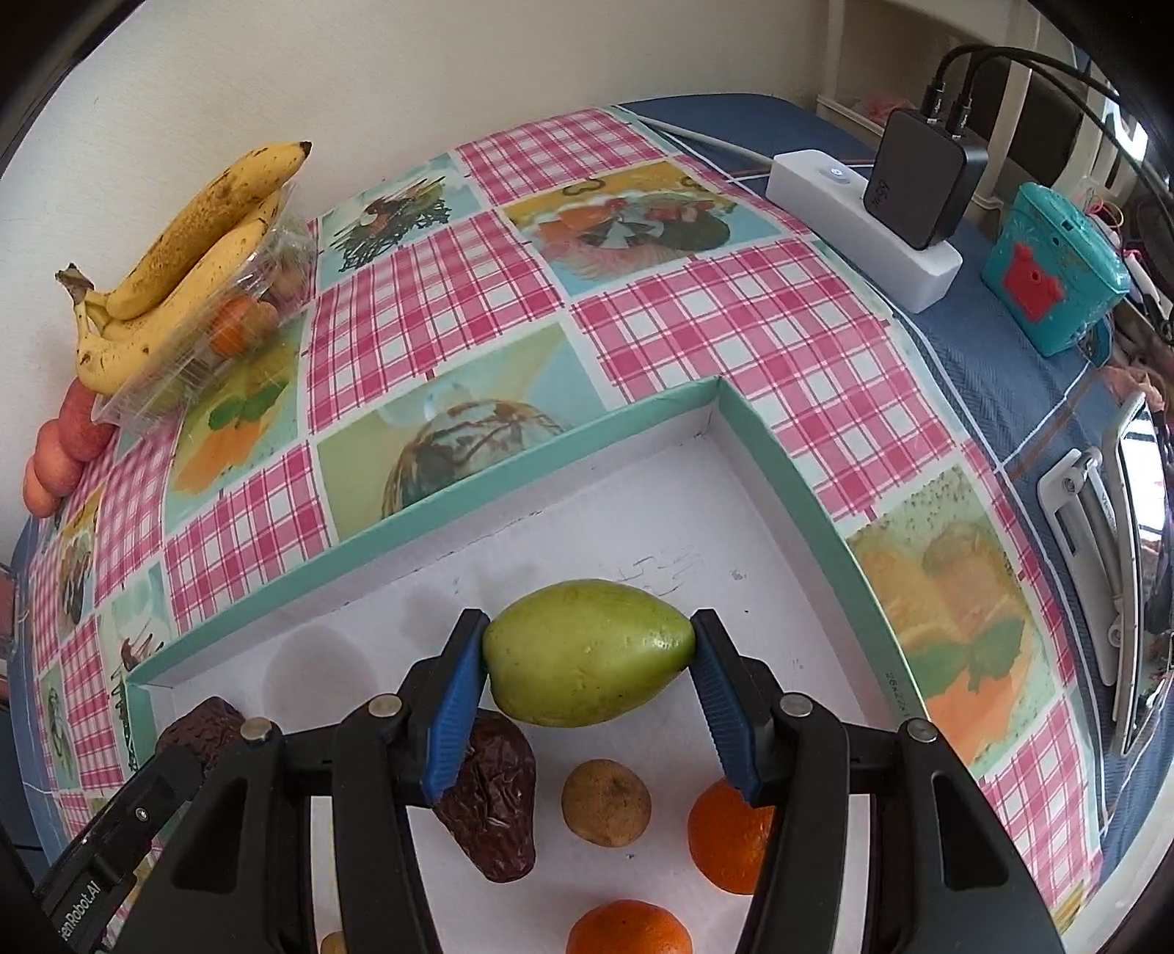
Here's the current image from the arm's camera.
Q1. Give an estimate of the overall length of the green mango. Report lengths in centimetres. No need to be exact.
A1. 5

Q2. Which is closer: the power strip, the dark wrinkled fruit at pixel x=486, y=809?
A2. dark wrinkled fruit

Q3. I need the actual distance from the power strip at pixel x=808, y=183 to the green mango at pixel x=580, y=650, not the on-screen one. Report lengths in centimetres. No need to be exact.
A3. 24

